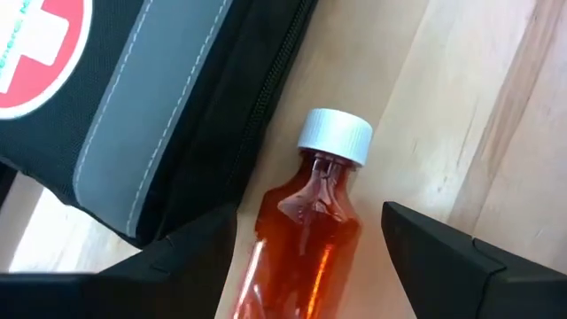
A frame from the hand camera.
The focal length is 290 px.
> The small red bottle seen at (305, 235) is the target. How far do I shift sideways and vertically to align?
Left: 0.1 inches, down: 0.4 inches.
